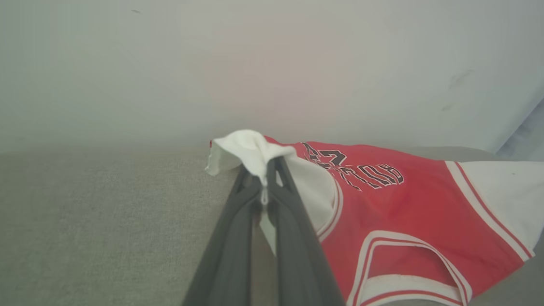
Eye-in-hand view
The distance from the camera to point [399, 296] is 231 mm.
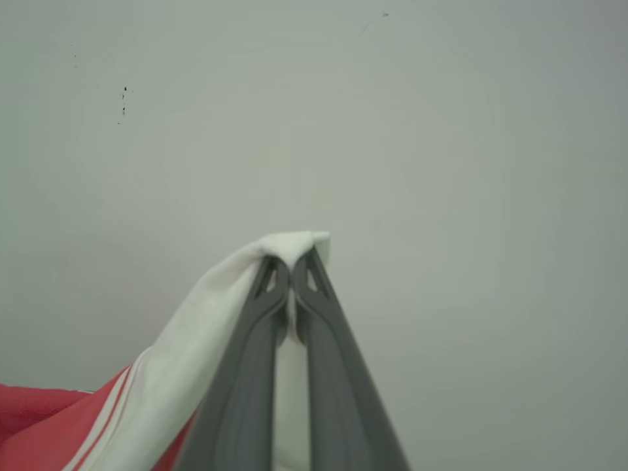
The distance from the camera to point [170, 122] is 407 mm.
